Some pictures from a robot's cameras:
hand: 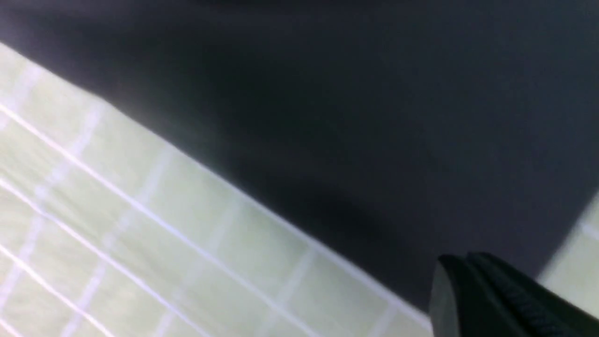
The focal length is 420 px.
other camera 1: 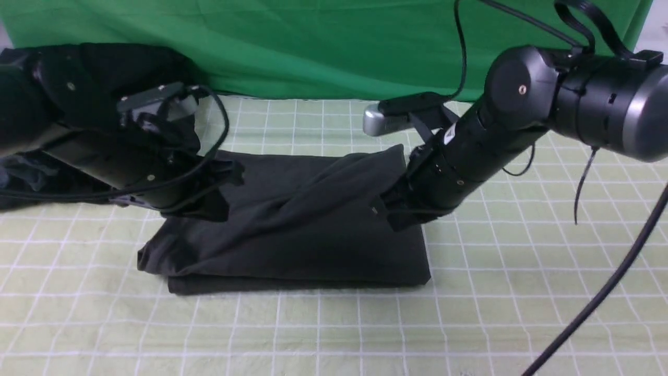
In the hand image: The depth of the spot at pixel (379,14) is 20 centimeters.
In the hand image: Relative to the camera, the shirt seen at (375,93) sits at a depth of 20 centimeters.
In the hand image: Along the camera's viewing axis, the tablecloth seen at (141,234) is 24 centimeters out.
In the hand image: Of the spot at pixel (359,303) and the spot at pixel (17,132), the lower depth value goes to the spot at pixel (359,303).
